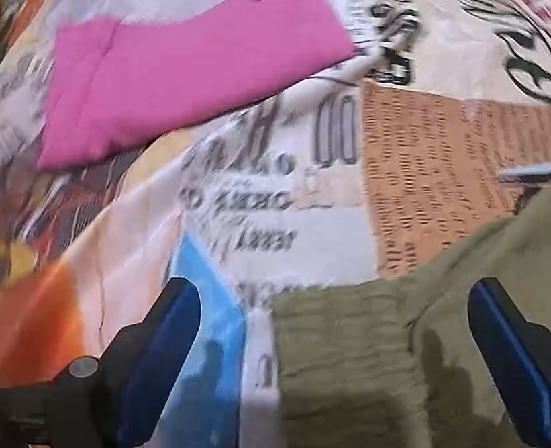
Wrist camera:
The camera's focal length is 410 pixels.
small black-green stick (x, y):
Can't see any small black-green stick
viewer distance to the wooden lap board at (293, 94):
Not visible
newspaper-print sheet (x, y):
(265, 25)
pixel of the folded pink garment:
(191, 72)
